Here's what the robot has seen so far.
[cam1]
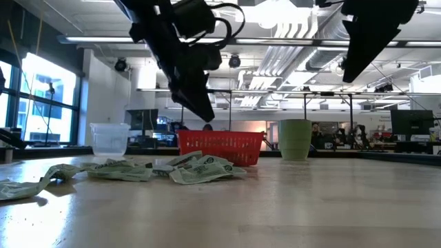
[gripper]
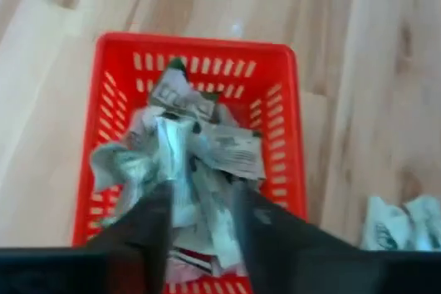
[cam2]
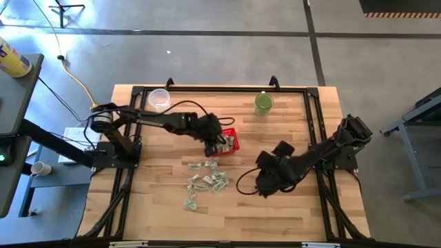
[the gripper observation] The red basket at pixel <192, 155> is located 0.045 m from the end effector's fingertips.
